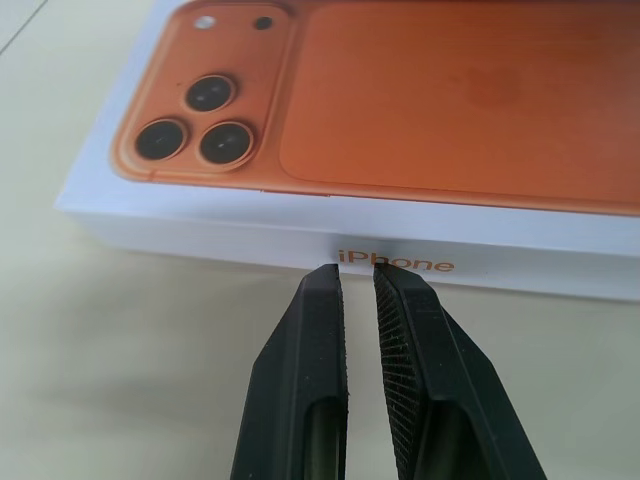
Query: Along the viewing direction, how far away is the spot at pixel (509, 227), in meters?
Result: 0.088
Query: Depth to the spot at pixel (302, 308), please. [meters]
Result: 0.073
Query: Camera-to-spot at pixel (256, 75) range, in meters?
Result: 0.114
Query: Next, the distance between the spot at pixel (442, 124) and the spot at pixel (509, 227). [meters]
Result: 0.031
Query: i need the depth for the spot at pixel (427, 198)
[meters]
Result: 0.092
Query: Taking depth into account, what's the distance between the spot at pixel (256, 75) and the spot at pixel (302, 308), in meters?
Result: 0.075
